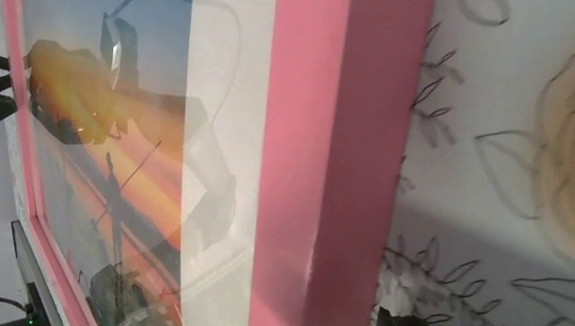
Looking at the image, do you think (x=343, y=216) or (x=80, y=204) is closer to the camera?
(x=343, y=216)

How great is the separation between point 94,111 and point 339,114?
193 millimetres

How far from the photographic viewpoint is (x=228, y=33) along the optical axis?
0.114 meters

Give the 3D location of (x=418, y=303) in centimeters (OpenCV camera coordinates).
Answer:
(2.7, 2.9, 9.2)

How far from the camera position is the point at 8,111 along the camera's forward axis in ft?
1.332

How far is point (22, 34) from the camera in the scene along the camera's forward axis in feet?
1.245

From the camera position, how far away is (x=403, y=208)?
0.093 metres

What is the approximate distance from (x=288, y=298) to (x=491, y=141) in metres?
0.051

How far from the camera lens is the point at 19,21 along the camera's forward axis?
385 millimetres

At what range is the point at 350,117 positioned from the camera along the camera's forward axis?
8.4 centimetres

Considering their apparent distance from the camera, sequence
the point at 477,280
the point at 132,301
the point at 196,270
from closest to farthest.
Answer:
the point at 477,280 → the point at 196,270 → the point at 132,301

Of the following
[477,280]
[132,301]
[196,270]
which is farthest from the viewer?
[132,301]

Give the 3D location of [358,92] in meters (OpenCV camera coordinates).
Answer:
(0.013, -0.012, 0.083)

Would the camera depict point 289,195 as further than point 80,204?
No

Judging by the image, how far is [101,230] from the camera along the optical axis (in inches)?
9.71

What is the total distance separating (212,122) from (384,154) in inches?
2.14

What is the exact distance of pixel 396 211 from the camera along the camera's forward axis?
9.4 cm

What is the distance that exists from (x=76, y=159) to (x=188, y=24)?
6.81 inches

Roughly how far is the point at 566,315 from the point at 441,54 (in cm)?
4.7

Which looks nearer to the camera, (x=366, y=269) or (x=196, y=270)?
(x=366, y=269)

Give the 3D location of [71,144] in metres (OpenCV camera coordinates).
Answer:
(-0.142, -0.012, 0.290)

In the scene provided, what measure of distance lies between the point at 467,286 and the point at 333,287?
1.03 inches

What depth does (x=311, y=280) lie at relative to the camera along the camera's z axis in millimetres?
92
